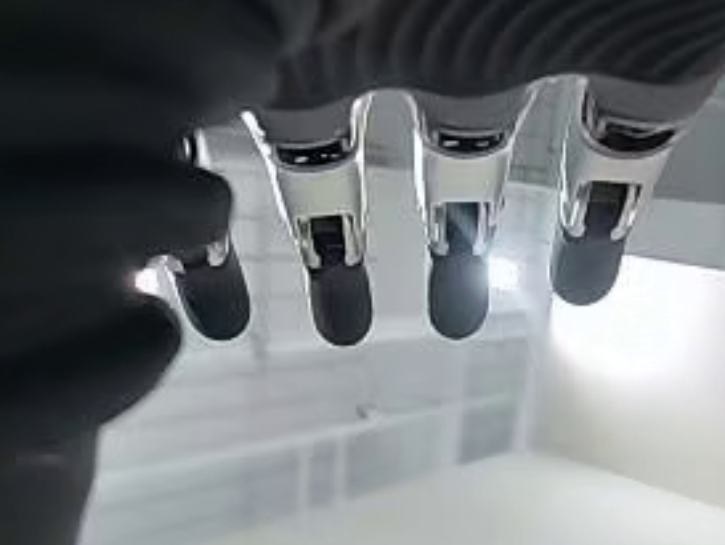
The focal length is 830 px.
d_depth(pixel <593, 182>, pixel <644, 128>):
3.4 centimetres.
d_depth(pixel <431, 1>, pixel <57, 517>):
2.3 centimetres.
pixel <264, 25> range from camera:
7.0 centimetres.
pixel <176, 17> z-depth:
6.3 centimetres.
